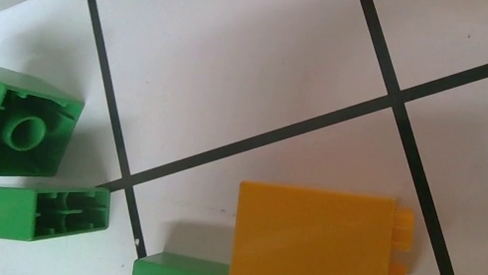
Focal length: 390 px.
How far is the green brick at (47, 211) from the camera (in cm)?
12.2
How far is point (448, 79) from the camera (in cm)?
11.8
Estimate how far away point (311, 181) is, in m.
0.127
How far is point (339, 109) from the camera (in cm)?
12.6
